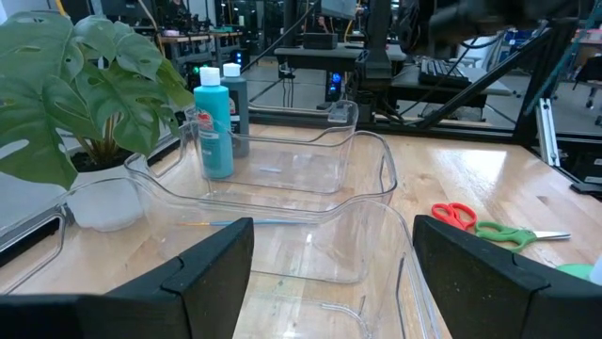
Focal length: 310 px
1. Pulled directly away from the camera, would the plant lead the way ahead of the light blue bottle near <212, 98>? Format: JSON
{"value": "no"}
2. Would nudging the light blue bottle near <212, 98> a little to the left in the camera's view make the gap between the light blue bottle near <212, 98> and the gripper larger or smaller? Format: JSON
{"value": "larger"}
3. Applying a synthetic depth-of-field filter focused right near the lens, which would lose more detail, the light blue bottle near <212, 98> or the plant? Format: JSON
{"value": "the light blue bottle"}
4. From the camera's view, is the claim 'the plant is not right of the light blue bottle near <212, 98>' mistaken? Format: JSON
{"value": "no"}
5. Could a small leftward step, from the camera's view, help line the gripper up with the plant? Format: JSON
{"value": "yes"}
